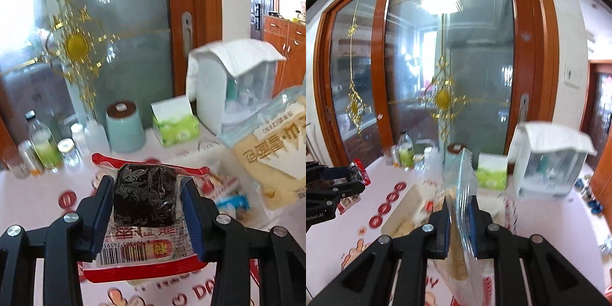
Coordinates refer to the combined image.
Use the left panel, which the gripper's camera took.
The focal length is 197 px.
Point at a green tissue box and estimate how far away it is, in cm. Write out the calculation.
Position in the image: (175, 125)
Endpoints: (168, 99), (181, 143)
Size in the image = sqrt((181 - 168)**2 + (143 - 99)**2) = 46 px
True size ~ 14.3 cm
Depth = focal length * true size / size in the image = 197 * 14.3 / 46 = 61.2 cm
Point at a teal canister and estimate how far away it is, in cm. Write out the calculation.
Position in the image: (123, 126)
Endpoints: (120, 100), (129, 153)
Size in the image = sqrt((129 - 120)**2 + (153 - 100)**2) = 54 px
True size ~ 16.0 cm
Depth = focal length * true size / size in the image = 197 * 16.0 / 54 = 58.4 cm
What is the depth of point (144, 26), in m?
0.53
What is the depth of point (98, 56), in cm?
53.2
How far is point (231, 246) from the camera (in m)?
0.06
